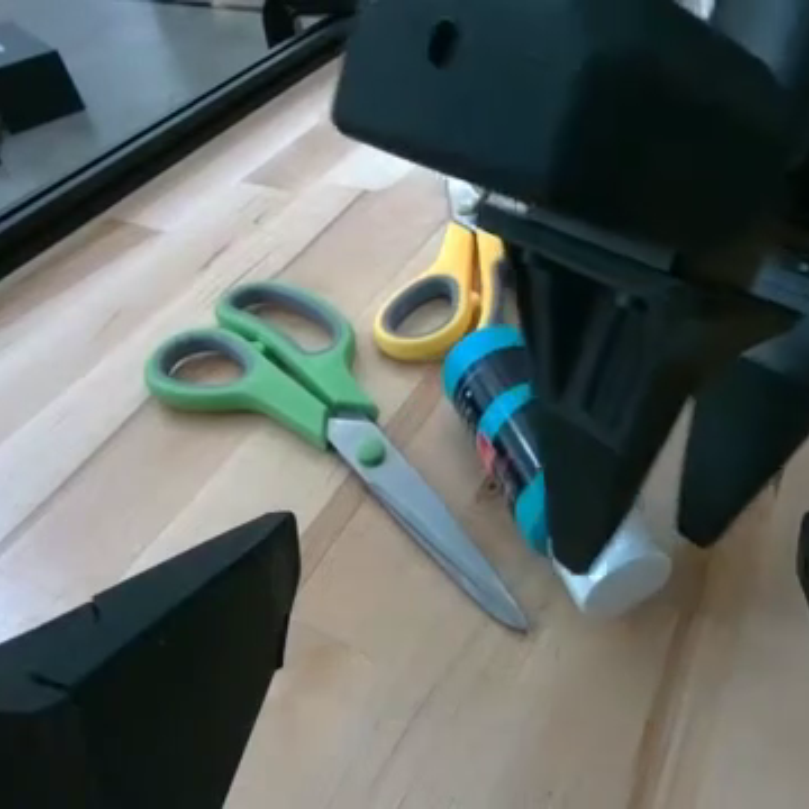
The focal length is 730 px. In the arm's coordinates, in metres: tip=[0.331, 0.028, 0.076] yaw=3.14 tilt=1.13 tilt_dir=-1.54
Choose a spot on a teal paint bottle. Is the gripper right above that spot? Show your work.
Teal paint bottle: at (515, 450)
Going straight down, the gripper lands at: (556, 773)
Gap right in the picture ~ -0.007 m
Gap up in the picture ~ 0.081 m
Picture right, in the arm's axes = (cos(yaw), sin(yaw)) = (cos(3.14), sin(3.14)) = (-1.000, 0.002)
Picture up, in the arm's axes = (-sin(yaw), cos(yaw)) = (-0.002, -1.000)
Move = gap right * picture right + gap up * picture up = -0.007 * (-1.000, 0.002) + 0.081 * (-0.002, -1.000) = (0.007, -0.081) m
Target = tip + move = (0.331, 0.028) + (0.007, -0.081) = (0.338, -0.053) m
Distance to move = sqrt(0.007**2 + (-0.081)**2) = 0.081 m
Lined up (within 0.02 m)? 0.081 >= 0.02, so no
